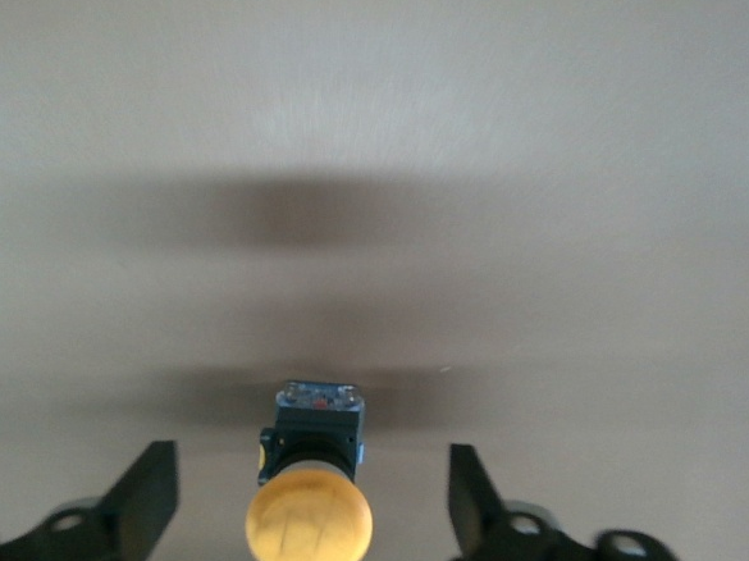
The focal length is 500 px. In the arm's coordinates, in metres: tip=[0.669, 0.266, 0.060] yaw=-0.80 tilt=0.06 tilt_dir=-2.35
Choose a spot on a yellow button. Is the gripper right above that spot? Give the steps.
Yellow button: at (310, 520)
Where the gripper would land: (317, 460)
Gap right in the image: about -0.001 m
Gap up in the image: about -0.009 m
Image right, in the arm's axes = (cos(yaw), sin(yaw)) = (cos(-0.80), sin(-0.80)) = (0.697, -0.717)
Image up, in the arm's axes = (-sin(yaw), cos(yaw)) = (0.717, 0.697)
Move = gap right * image right + gap up * image up = -0.001 * (0.697, -0.717) + (-0.009) * (0.717, 0.697) = (-0.007, -0.006) m
New position = tip + move = (0.669, 0.266) + (-0.007, -0.006) = (0.662, 0.260) m
Distance to move = sqrt((-0.007)^2 + (-0.006)^2) = 0.009 m
Lined up (within 0.02 m)? 0.009 < 0.02, so yes
